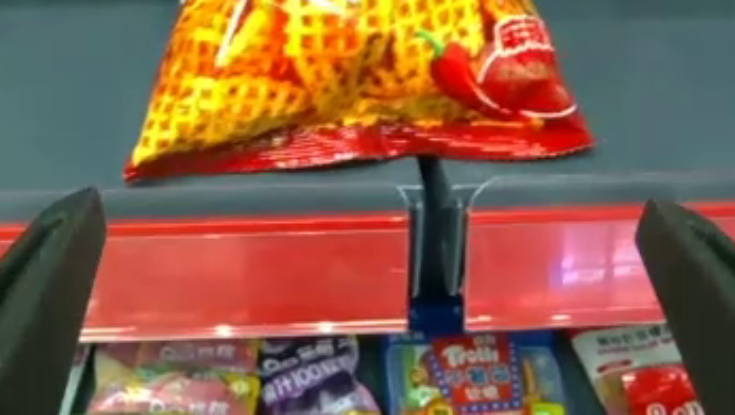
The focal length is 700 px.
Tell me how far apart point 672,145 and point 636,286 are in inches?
1.99

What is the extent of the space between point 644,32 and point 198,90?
19.2cm

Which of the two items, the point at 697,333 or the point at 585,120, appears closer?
the point at 697,333

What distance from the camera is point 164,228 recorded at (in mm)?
208

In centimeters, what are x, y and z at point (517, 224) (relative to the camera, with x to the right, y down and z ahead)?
(4.4, 0.5, 21.0)

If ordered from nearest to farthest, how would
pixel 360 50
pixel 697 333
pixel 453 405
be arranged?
pixel 697 333 < pixel 360 50 < pixel 453 405

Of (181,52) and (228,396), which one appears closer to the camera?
(181,52)

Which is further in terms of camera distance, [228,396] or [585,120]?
[228,396]

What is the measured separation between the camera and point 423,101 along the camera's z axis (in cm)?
21.2

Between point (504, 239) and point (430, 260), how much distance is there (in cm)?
2.5

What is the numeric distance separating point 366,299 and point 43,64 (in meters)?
0.158

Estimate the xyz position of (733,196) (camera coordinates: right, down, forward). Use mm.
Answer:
(112, -3, 223)

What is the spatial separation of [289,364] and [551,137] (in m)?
0.403

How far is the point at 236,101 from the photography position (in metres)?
0.196

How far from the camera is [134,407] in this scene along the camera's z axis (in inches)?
20.94

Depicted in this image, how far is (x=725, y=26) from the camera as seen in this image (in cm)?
30.4

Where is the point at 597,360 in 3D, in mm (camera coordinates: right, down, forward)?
(195, 131, 605)

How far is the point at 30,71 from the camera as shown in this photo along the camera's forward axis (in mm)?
262

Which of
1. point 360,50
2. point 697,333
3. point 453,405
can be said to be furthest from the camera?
point 453,405

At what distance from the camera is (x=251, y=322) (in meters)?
0.214

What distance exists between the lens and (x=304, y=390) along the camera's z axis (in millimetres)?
564

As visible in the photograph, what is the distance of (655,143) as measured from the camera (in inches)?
9.35

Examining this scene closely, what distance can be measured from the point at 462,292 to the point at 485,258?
0.049ft
